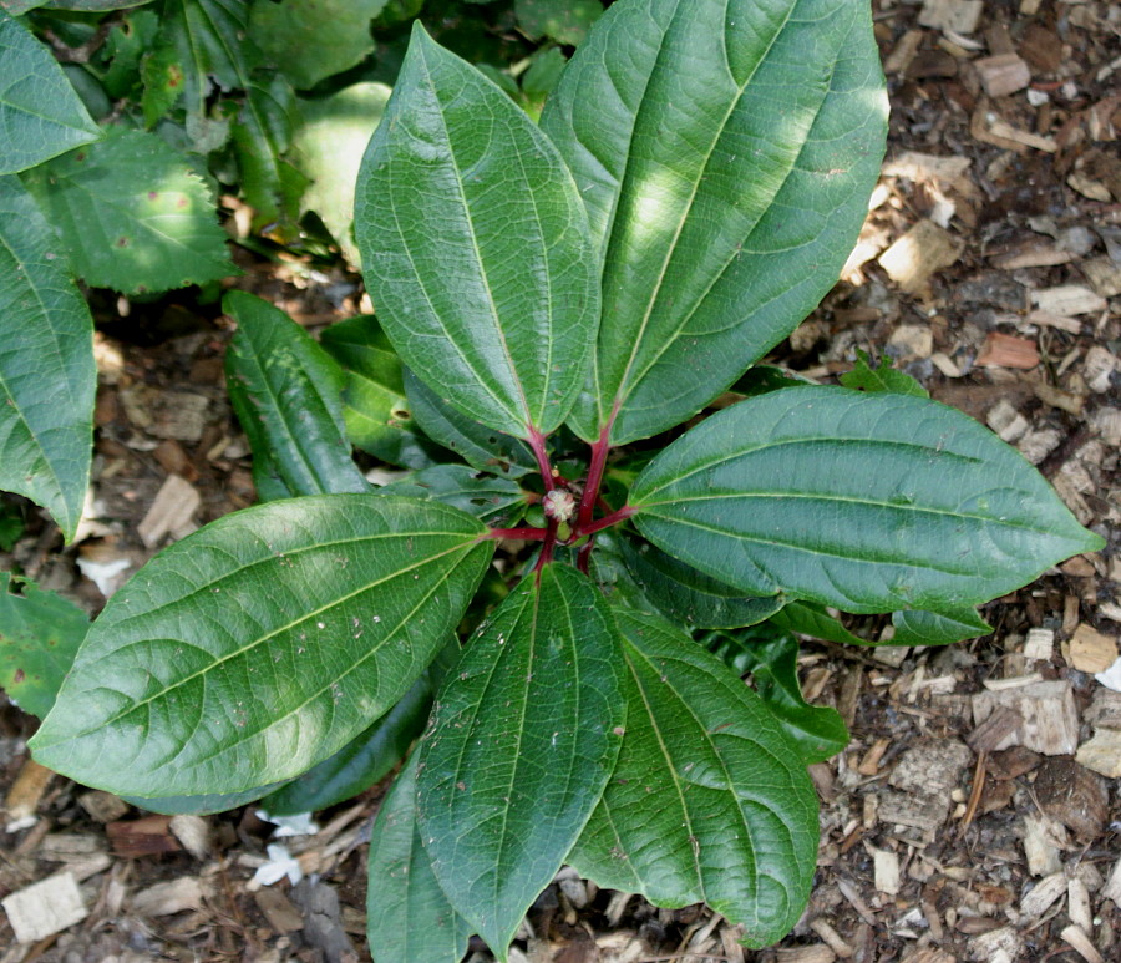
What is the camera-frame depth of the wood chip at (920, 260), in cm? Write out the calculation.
Edges: (891, 281), (947, 230)
Real span parallel to the image plane ~ 2.4 cm
Span in pixels = sqrt((947 - 891)**2 + (281 - 230)**2) = 76 px
Focal length ~ 1910 px
Depth = focal length * real span / span in pixels = 1910 * 2.4 / 76 = 60.3 cm
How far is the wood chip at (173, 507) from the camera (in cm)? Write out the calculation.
Edges: (187, 480), (147, 548)
Real span parallel to the image plane ~ 2.5 cm
Span in pixels = sqrt((187 - 147)**2 + (548 - 480)**2) = 79 px
Depth = focal length * real span / span in pixels = 1910 * 2.5 / 79 = 60.4 cm
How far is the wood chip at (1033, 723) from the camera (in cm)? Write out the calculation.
Edges: (973, 717), (1078, 717)
Real span parallel to the image plane ~ 3.0 cm
Span in pixels = 1078 - 973 = 105 px
Depth = focal length * real span / span in pixels = 1910 * 3.0 / 105 = 54.6 cm
